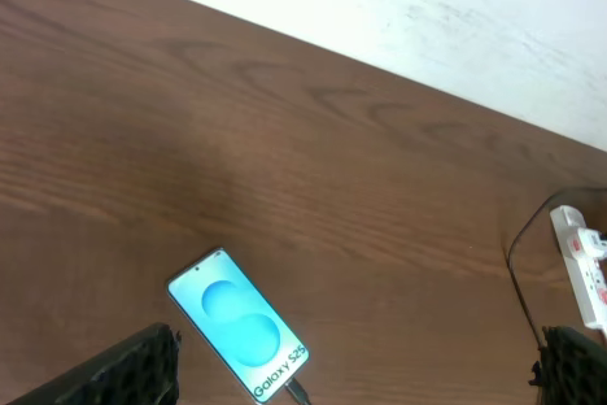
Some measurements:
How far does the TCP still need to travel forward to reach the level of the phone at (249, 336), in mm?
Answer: I'd say 235 millimeters.
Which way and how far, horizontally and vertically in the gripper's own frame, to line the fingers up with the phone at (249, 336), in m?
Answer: Move the gripper 0.105 meters to the left and 0.224 meters down.
